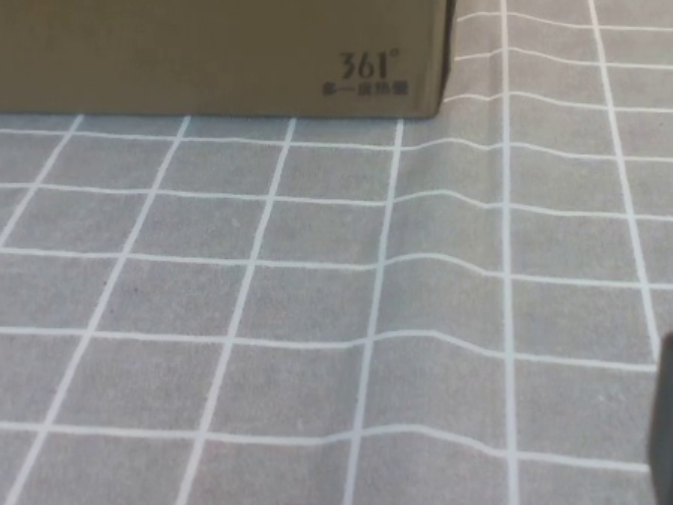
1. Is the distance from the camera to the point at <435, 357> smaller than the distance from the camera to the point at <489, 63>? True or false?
True.
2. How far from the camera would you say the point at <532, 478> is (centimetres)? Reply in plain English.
It's 26.2 cm away.
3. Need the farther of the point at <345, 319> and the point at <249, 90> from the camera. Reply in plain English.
The point at <249, 90>, it's more distant.
